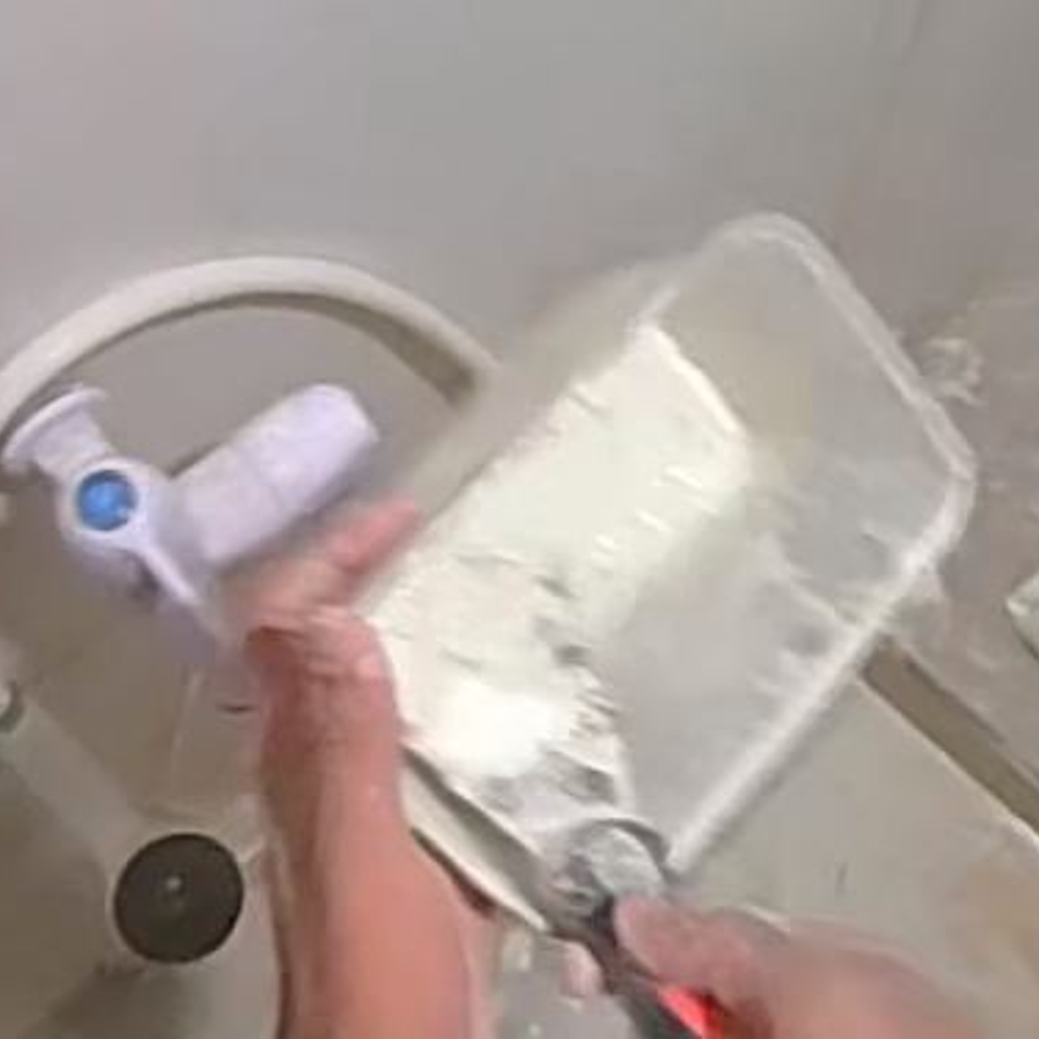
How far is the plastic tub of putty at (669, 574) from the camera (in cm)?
48.2
